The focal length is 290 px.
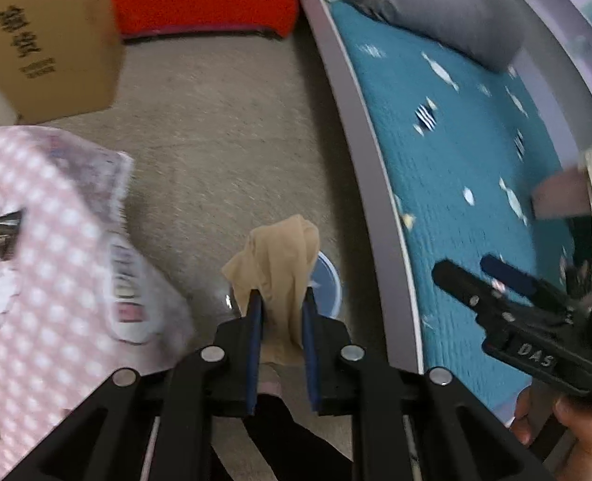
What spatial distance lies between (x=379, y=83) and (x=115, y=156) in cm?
66.2

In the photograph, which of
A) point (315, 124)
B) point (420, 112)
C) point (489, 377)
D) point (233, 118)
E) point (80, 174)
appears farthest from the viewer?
point (315, 124)

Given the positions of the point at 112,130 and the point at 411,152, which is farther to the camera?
the point at 112,130

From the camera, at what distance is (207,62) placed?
1.031 meters

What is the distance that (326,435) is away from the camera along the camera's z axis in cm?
86.3

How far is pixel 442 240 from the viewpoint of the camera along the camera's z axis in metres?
0.606

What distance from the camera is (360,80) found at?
680mm

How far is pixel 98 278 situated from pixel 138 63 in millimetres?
1230

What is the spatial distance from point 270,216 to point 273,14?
896 mm

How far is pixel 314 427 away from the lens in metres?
0.860

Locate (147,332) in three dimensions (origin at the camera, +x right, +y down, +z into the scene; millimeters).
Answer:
(-107, 69, 183)

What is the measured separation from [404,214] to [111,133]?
40.28 inches

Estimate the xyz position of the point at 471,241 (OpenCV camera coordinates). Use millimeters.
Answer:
(445, 9, 635)

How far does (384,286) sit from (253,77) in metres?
0.974

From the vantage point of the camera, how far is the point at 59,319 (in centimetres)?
16.1

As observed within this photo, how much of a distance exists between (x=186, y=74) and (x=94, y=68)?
40.9 centimetres

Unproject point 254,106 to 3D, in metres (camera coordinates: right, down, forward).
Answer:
(-0.158, -0.525, 1.041)

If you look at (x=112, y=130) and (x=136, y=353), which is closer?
(x=136, y=353)

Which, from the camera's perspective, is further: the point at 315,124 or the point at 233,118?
the point at 315,124

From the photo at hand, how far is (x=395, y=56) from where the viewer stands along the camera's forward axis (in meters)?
0.728

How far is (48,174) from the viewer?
17.7 cm

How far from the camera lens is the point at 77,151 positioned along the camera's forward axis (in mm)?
300

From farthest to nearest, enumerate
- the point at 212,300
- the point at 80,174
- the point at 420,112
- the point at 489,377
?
the point at 212,300 → the point at 420,112 → the point at 489,377 → the point at 80,174
